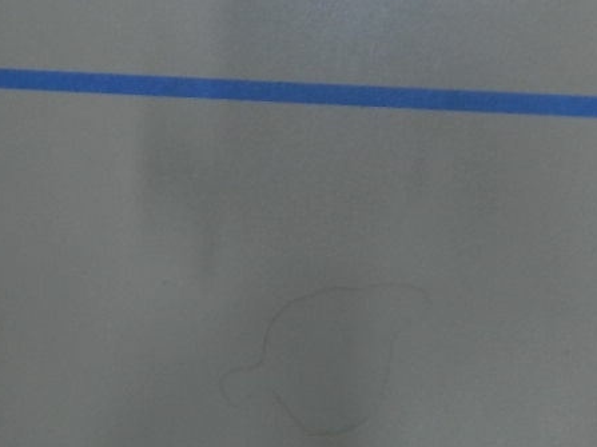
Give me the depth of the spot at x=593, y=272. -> 29.2 centimeters
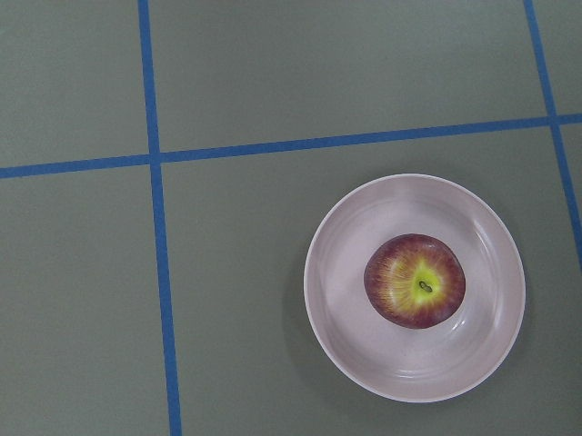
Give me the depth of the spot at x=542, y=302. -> 40.2 centimeters
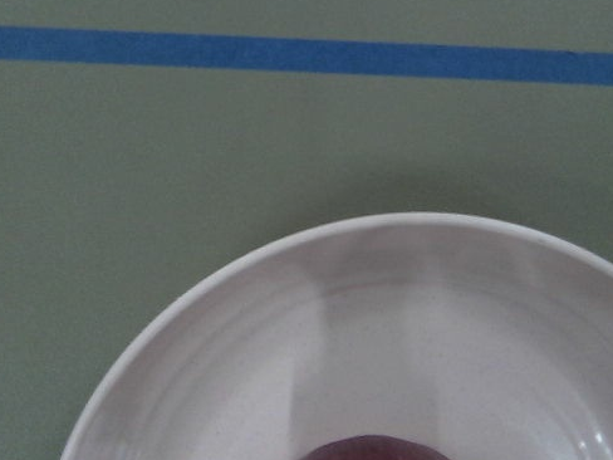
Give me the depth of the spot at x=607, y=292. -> 15.8 centimeters
